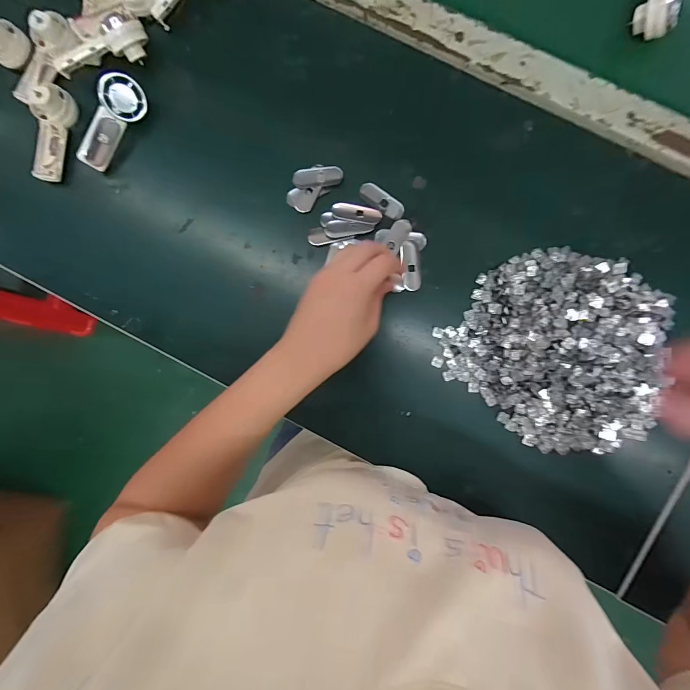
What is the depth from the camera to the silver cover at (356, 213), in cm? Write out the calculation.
Edge pixels: (330, 208), (382, 218)
Physical size parallel to the image plane ~ 5.3 cm
Size in the image = sqrt((382 - 330)**2 + (218 - 208)**2) = 53 px
Focal length ~ 350 px
Depth = focal length * physical size / size in the image = 350 * 5.3 / 53 = 35.0 cm
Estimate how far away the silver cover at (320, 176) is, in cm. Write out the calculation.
Edge pixels: (292, 177), (343, 175)
Physical size parallel to the image plane ~ 5.3 cm
Size in the image = sqrt((343 - 292)**2 + (177 - 175)**2) = 51 px
Depth = focal length * physical size / size in the image = 350 * 5.3 / 51 = 36.4 cm
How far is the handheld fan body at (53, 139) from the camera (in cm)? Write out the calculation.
Edge pixels: (50, 83), (55, 183)
Physical size parallel to the image plane ~ 10.4 cm
Size in the image = sqrt((55 - 50)**2 + (183 - 83)**2) = 100 px
Depth = focal length * physical size / size in the image = 350 * 10.4 / 100 = 36.4 cm
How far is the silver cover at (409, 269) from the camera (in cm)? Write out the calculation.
Edge pixels: (408, 240), (412, 291)
Physical size parallel to the image plane ~ 5.2 cm
Size in the image = sqrt((412 - 408)**2 + (291 - 240)**2) = 51 px
Depth = focal length * physical size / size in the image = 350 * 5.2 / 51 = 35.7 cm
